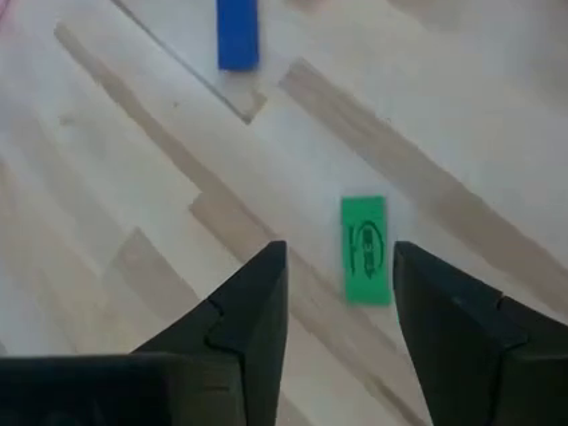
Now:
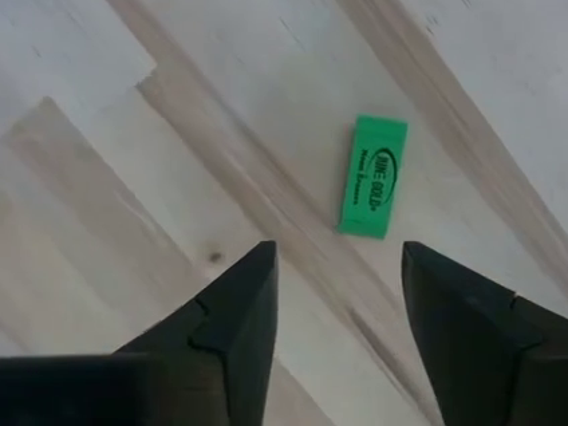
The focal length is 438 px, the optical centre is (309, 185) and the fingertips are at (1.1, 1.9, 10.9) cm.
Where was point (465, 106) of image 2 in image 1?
[433, 174]
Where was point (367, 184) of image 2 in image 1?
[360, 255]
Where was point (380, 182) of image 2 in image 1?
[369, 252]
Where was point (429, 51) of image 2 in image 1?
[392, 134]
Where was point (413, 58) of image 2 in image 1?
[379, 144]
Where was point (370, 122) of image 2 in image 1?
[351, 202]
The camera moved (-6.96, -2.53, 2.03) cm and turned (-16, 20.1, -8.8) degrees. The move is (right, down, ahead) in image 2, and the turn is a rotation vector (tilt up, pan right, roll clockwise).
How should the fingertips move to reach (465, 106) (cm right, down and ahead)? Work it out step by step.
Match in image 1: (433, 174)
Lens distortion: small
With the camera's turn undone = (433, 174) rotated by (16, -20.1, 8.8) degrees = (287, 57)
Disparity in x = 287 - 465 = -178 px
Pixels from centre = 287 - 309 = -22 px
Depth = (focal length * move right - pixels from centre * move ahead) / disparity = (438 * (-6.96) - (-22) * 2.03) / (-178) = (-3048.48 - (-44.66)) / (-178) = -3003.82 / (-178) = 16.9 cm
Right of the camera = (x - centre x) * depth / focal length = (465 - 309) * 16.9 / 438 = 6.0 cm
Down from the camera = (y - centre y) * depth / focal length = (106 - 185) * 16.9 / 438 = -3.0 cm
From the fingertips = (right, down, depth) - fingertips = (6.0, -3.0, 16.9) - (1.1, 1.9, 10.9) = (4.9, -4.9, 6.0) cm
If I closed now, would that point be between the fingertips? no
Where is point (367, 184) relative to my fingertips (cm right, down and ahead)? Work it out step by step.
Match in image 1: (360, 255)
Lens distortion: small
With the camera's turn undone = (360, 255) rotated by (16, -20.1, 8.8) degrees = (202, 126)
Disparity in x = 202 - 367 = -165 px
Pixels from centre = 202 - 309 = -107 px
Depth = (focal length * move right - pixels from centre * move ahead) / disparity = (438 * (-6.96) - (-107) * 2.03) / (-165) = (-3048.48 - (-217.21)) / (-165) = -2831.27 / (-165) = 17.2 cm
Right of the camera = (x - centre x) * depth / focal length = (367 - 309) * 17.2 / 438 = 2.3 cm
Down from the camera = (y - centre y) * depth / focal length = (184 - 185) * 17.2 / 438 = 0.0 cm
From the fingertips = (right, down, depth) - fingertips = (2.3, 0.0, 17.2) - (1.1, 1.9, 10.9) = (1.2, -1.9, 6.3) cm
If I closed now, would that point be between the fingertips? no
